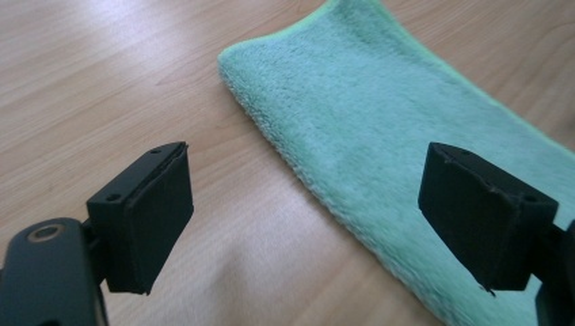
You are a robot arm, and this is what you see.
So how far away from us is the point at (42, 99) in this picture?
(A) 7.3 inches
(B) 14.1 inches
A
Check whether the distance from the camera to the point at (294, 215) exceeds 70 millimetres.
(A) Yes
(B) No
A
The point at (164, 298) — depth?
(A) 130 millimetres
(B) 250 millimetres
A
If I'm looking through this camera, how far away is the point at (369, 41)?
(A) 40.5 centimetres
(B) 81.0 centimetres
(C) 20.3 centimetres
C
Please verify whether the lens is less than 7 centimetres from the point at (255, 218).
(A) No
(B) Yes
A
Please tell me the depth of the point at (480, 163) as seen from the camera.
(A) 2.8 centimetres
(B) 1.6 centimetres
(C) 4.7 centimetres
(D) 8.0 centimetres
D
